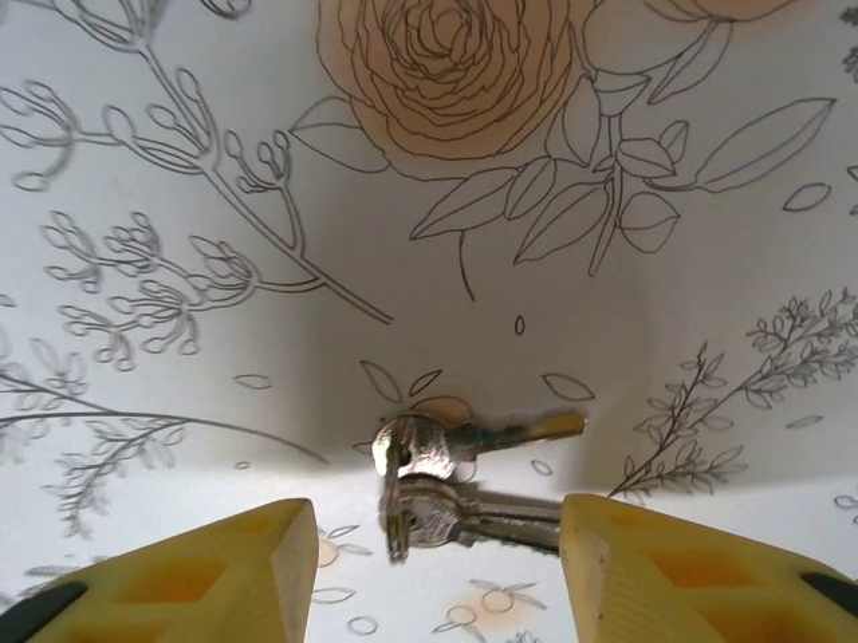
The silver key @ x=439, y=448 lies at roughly 10.0 cm from the camera.
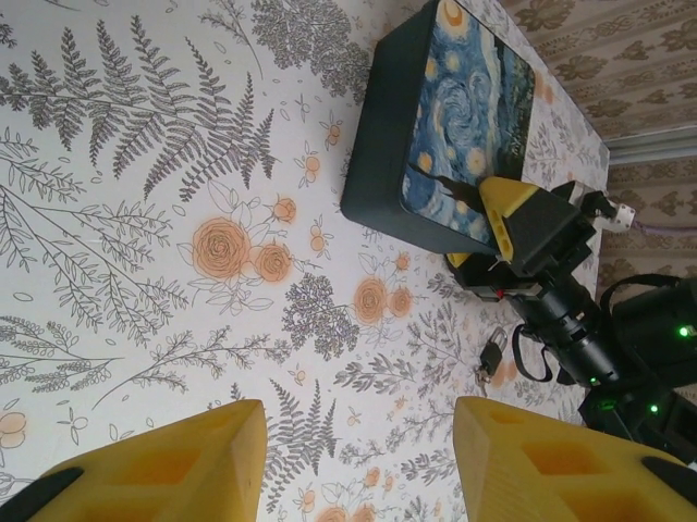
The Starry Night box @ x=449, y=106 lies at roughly 31.2 cm from the camera.
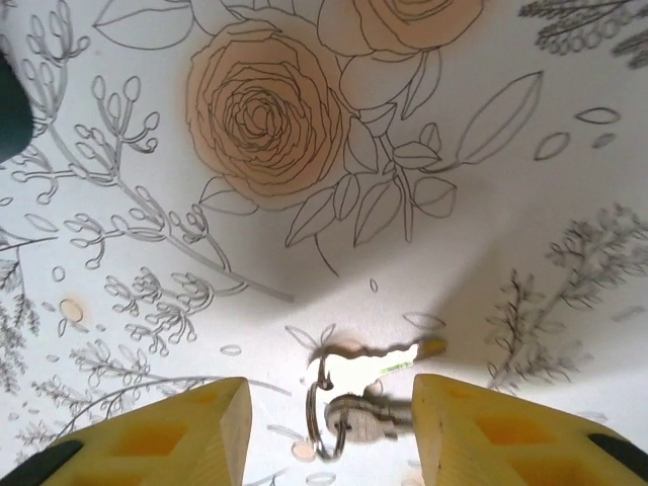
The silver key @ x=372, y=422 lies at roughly 11.4 cm from the camera.
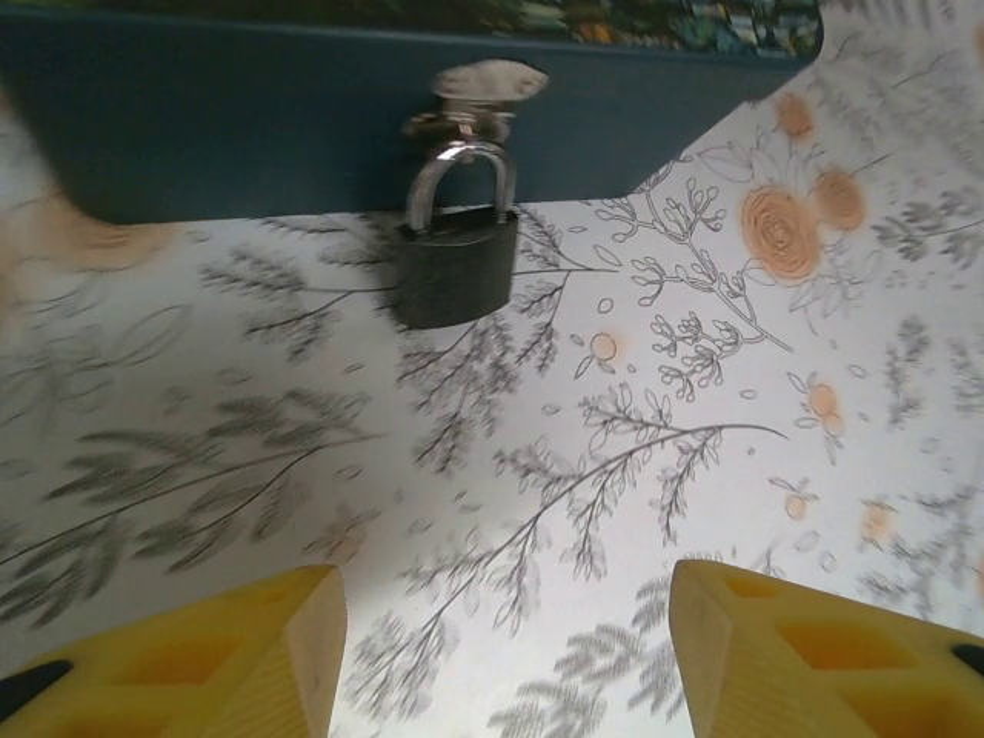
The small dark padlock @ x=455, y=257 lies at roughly 14.7 cm from the camera.
